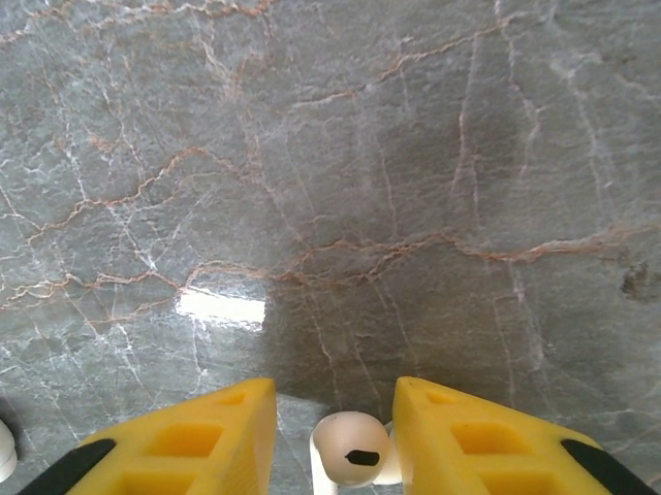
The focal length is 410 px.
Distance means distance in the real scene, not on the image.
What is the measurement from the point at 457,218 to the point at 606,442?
2.29 inches

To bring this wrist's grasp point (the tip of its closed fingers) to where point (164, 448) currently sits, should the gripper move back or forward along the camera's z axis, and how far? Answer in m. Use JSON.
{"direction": "back", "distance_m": 0.025}

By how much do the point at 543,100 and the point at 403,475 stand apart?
8.0 cm

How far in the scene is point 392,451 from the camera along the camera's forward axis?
0.09m

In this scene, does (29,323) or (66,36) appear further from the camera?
(29,323)

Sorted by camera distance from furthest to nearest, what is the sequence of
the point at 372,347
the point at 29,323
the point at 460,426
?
the point at 29,323, the point at 372,347, the point at 460,426

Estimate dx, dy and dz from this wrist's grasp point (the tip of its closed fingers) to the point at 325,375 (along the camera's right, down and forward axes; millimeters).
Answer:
(-2, -4, 2)

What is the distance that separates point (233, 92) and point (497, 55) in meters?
0.05

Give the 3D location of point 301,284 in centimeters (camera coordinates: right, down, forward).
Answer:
(-0.7, 0.9, 9.0)

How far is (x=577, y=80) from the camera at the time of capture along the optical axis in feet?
0.22

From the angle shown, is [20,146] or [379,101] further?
[20,146]

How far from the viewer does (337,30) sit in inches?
2.89

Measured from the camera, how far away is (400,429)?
0.09m

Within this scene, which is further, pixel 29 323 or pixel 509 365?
pixel 29 323

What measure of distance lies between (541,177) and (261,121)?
0.179 ft

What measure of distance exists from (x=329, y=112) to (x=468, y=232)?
3.5cm

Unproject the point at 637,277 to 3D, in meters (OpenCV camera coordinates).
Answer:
(0.056, 0.006, 0.074)

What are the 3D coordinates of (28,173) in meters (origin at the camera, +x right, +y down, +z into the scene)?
(-0.075, -0.017, 0.098)

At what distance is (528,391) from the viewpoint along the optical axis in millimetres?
85

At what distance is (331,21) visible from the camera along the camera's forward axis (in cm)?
7.3

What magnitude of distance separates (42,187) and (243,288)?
0.185 ft

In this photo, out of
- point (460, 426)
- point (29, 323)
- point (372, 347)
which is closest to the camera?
point (460, 426)

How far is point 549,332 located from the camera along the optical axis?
0.08m

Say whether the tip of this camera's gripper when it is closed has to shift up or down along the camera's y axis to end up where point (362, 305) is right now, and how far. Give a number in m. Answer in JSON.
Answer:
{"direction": "up", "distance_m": 0.022}

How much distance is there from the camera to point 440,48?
0.07 meters

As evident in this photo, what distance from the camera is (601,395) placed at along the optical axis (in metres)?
0.08

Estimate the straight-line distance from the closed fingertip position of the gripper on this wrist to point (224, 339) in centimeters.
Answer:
3.0
